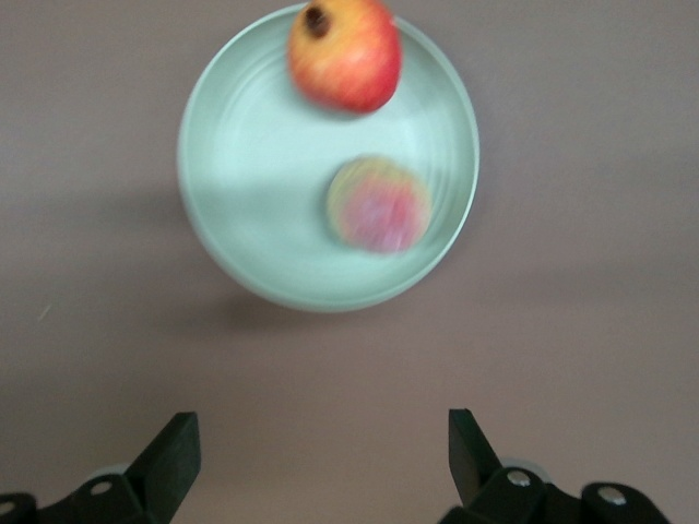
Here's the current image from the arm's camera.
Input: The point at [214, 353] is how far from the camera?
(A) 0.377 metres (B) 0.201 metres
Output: (A)
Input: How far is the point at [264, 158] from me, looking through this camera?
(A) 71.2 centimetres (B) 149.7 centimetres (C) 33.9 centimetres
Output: (C)
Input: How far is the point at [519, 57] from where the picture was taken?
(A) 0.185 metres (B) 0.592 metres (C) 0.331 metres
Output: (C)
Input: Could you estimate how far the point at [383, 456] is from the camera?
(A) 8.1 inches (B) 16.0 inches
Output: (B)
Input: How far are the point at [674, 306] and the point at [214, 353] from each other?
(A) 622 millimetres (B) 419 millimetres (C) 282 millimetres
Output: (B)
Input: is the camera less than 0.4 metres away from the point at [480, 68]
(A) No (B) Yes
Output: (B)
